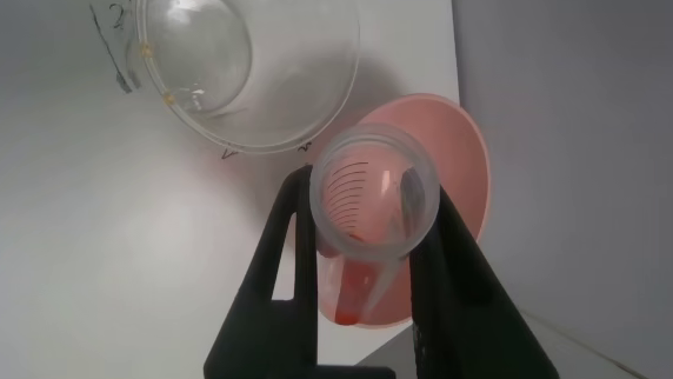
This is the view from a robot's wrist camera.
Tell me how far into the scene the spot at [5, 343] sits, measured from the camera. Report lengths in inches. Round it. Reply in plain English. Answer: 8 inches, roughly.
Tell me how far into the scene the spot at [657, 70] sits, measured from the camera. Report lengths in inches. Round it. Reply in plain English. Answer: 9 inches, roughly.
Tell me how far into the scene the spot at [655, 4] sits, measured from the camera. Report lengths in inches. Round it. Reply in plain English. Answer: 8 inches, roughly.
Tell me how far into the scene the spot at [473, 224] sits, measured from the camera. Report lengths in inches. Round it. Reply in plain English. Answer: 11 inches, roughly.
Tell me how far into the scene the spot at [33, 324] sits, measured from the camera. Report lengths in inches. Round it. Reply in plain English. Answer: 8 inches, roughly.
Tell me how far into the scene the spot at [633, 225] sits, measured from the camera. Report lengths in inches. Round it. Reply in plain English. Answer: 10 inches, roughly.
